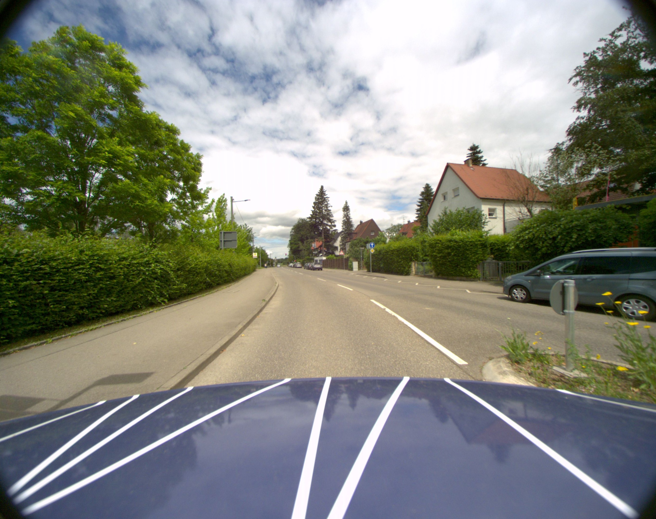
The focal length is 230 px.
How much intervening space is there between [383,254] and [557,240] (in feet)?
51.8

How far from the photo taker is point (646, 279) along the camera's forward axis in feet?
17.8

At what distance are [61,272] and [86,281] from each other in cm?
49

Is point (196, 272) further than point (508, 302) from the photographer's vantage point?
Yes

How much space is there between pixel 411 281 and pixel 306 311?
12240mm

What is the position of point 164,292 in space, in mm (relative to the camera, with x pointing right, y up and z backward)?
(-5743, -1066, -8042)

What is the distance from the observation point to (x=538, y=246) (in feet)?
33.2

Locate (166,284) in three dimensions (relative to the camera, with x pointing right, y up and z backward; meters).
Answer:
(-5.72, -0.79, -8.10)

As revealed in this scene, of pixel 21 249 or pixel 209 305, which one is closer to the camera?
pixel 21 249

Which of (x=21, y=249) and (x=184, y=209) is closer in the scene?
(x=21, y=249)

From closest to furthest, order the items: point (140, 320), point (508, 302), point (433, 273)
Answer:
point (140, 320) < point (508, 302) < point (433, 273)

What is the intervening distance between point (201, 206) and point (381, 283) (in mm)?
14189

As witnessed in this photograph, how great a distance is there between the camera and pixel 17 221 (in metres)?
6.34

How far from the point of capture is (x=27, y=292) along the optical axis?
417 centimetres

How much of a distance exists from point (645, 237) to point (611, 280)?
3978 mm

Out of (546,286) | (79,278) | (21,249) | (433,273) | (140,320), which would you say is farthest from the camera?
(433,273)

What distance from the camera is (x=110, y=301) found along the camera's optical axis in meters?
5.92

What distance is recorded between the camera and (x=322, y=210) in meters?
70.8

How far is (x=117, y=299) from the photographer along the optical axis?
20.5ft

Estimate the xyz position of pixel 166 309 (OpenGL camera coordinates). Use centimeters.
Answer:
(-549, -160, -776)

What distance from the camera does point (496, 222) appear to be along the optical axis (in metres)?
21.8

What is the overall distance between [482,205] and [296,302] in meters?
20.9

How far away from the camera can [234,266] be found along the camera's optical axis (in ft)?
54.2
